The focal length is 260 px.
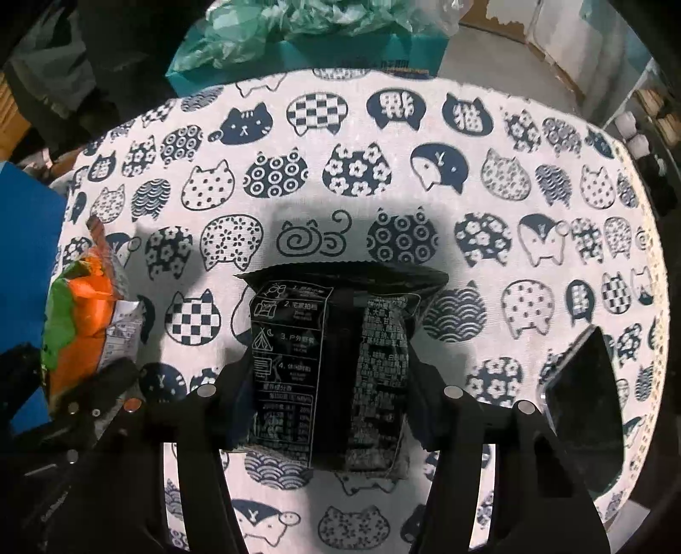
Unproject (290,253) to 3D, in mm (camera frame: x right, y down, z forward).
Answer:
(-22, -12, 145)

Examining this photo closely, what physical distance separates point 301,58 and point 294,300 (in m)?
0.282

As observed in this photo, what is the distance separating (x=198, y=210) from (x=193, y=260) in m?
0.034

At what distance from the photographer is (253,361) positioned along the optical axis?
0.300 ft

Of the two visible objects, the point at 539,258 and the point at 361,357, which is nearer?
the point at 361,357

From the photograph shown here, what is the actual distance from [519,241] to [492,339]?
0.210ft

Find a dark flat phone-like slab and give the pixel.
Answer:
[588, 405]

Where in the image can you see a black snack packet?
(328, 362)

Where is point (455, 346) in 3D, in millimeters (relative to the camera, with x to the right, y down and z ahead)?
(68, 38, 128)

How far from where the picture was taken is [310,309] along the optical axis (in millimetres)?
95

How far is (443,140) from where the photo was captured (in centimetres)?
14.1

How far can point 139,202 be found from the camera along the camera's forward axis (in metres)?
0.156

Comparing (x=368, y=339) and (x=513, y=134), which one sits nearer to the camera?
(x=368, y=339)

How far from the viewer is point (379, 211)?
14.5 centimetres

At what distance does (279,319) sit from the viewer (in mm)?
95

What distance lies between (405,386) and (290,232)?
10.2 centimetres

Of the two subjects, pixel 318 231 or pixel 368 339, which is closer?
pixel 368 339

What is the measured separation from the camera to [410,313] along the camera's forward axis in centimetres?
10.4

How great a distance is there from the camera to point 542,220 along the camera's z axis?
13.2cm
